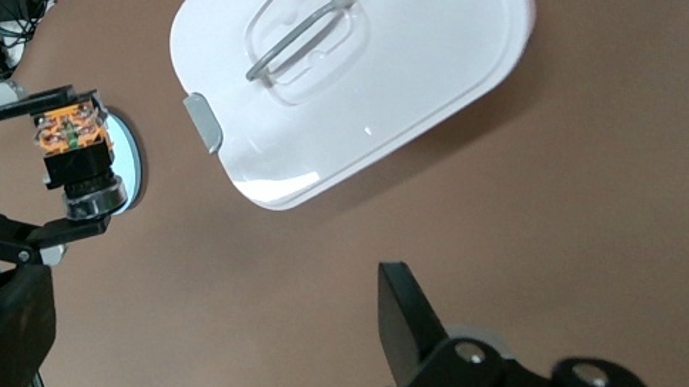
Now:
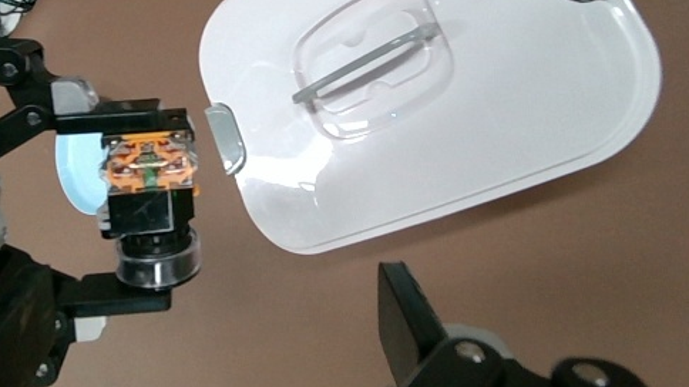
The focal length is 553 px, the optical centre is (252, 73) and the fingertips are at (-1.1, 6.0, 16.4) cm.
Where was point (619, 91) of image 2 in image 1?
[495, 27]
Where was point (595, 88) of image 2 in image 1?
[477, 27]
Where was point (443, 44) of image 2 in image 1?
[360, 10]
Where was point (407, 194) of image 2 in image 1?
[350, 143]
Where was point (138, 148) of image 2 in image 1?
[58, 120]
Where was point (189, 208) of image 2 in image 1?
[105, 157]
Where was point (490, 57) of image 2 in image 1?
[396, 15]
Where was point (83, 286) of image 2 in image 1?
[45, 230]
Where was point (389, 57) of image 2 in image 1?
[318, 28]
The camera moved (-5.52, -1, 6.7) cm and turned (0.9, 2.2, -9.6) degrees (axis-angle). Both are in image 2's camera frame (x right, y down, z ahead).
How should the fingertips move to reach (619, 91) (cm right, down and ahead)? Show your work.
In image 1: (495, 27)
Lens distortion: small
Without the rotation = (495, 27) rotated by (-0.9, -2.2, 9.6) degrees = (473, 75)
Shift in x = 473 − 619 = -146 px
Pixels from centre = 473 − 252 = 221 px
Depth = (focal length × move right − pixels from centre × move ahead) ÷ shift = (553 × (-5.52) − 221 × 6.7) ÷ (-146) = (-3052.56 − 1480.7) ÷ (-146) = -4533.26 ÷ (-146) = 31.0 cm
Right of the camera ≈ 20.9 cm
Down from the camera ≈ 1.0 cm
Offset = (right, down, depth) − fingertips = (20.9, 1.0, 31.0) − (-1.1, 6.0, 16.4) = (22.0, -5.0, 14.6) cm
Between the fingers? no
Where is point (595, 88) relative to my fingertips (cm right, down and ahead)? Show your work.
In image 1: (477, 27)
Lens distortion: small
Without the rotation = (477, 27) rotated by (-0.9, -2.2, 9.6) degrees = (456, 72)
Shift in x = 456 − 595 = -139 px
Pixels from centre = 456 − 252 = 204 px
Depth = (focal length × move right − pixels from centre × move ahead) ÷ shift = (553 × (-5.52) − 204 × 6.7) ÷ (-139) = (-3052.56 − 1366.8) ÷ (-139) = -4419.36 ÷ (-139) = 31.8 cm
Right of the camera ≈ 20.0 cm
Down from the camera ≈ 0.9 cm
Offset = (right, down, depth) − fingertips = (20.0, 0.9, 31.8) − (-1.1, 6.0, 16.4) = (21.1, -5.1, 15.4) cm
Between the fingers? no
